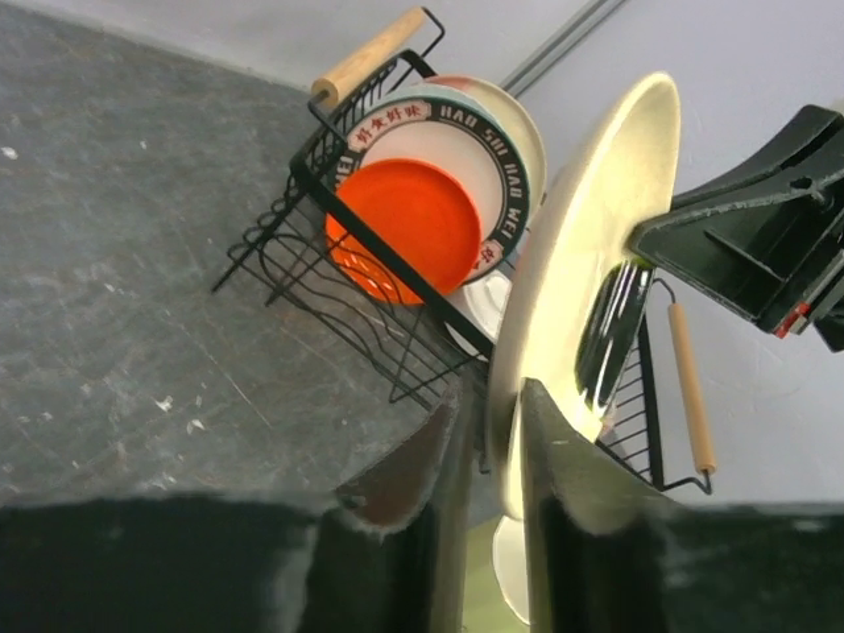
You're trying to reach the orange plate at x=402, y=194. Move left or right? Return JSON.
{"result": "left"}

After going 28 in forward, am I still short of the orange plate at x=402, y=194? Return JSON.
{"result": false}

